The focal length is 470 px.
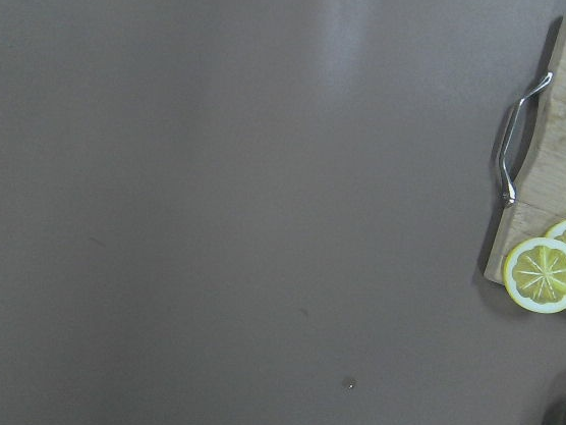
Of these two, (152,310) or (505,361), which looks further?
(505,361)

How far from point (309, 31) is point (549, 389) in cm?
34.6

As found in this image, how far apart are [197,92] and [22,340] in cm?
22.8

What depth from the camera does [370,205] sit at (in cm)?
37.8

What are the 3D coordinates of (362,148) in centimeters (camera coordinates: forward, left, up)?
(38.1, -6.4, 5.1)

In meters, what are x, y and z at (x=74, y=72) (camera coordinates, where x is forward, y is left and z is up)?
(0.361, 0.160, 0.107)

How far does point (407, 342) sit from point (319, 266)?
92 mm

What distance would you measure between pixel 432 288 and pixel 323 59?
0.203m

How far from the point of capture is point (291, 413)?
358 mm

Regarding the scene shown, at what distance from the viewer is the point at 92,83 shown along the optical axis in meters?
0.362

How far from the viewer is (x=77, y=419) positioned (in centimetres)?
34.1

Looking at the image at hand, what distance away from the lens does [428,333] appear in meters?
0.375

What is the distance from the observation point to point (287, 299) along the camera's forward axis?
1.198ft

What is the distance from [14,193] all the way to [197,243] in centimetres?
14.1

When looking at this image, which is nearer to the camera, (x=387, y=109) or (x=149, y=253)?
(x=149, y=253)

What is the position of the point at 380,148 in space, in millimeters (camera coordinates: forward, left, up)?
(383, -78, 51)

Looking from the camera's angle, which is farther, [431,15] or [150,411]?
[431,15]

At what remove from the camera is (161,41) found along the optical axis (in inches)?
14.58

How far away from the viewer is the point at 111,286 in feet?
1.152

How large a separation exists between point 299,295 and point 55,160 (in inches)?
8.36

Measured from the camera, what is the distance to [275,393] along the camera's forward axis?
35.8cm
